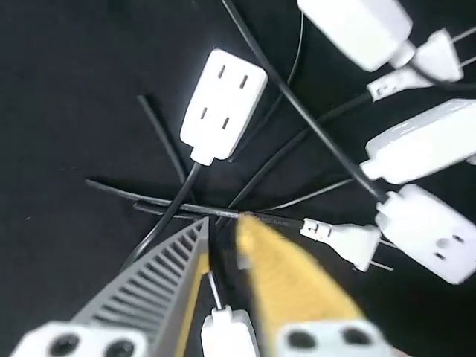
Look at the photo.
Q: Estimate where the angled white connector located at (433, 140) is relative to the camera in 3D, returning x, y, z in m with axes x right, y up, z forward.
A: 0.090, 0.015, 0.149
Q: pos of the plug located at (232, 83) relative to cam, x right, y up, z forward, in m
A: 0.001, 0.042, 0.156
